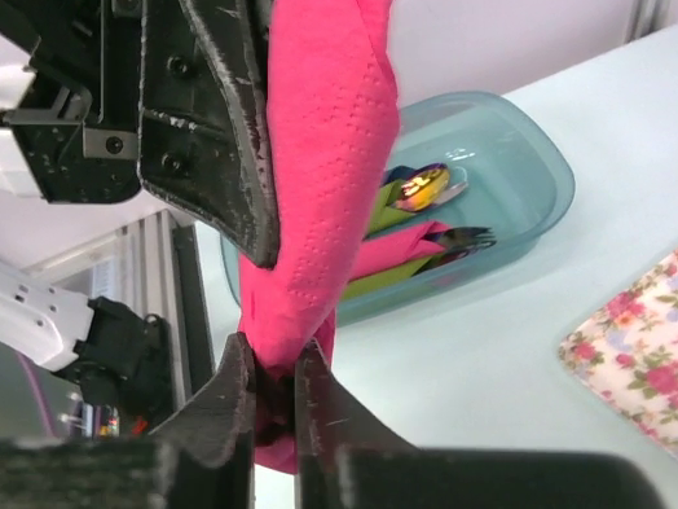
The pink napkin at (333, 91) lies to the gripper's right.
